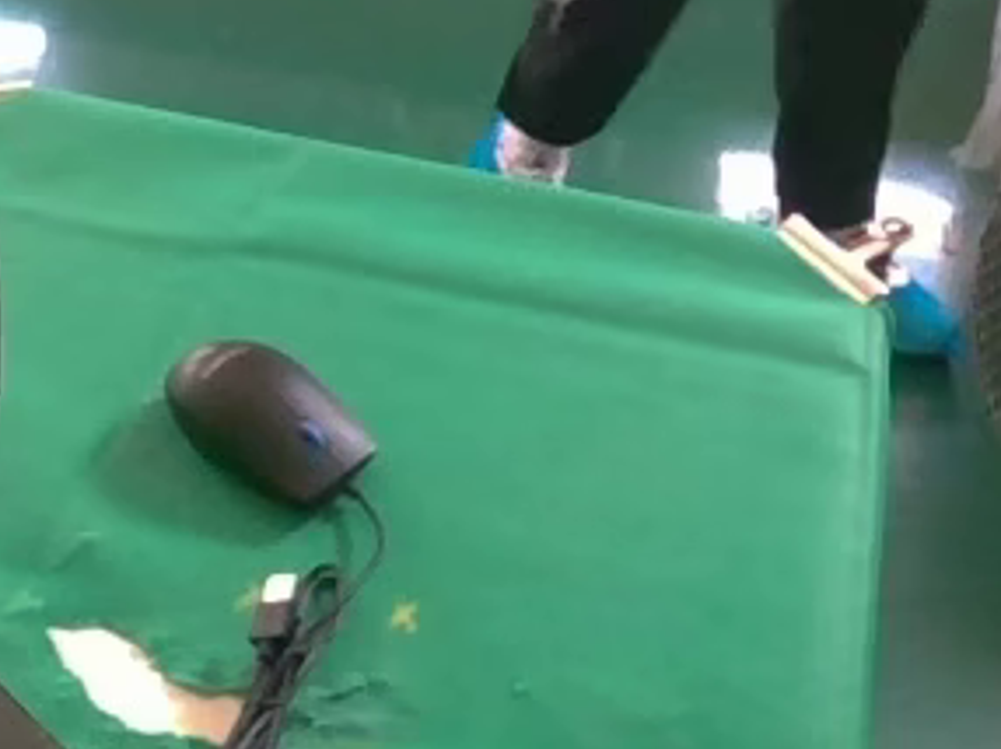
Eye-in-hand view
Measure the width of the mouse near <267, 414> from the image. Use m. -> 0.060 meters or so.
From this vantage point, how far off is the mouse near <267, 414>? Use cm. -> Close to 70.8 centimeters.
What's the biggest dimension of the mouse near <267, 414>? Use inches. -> Estimated 4.0 inches.
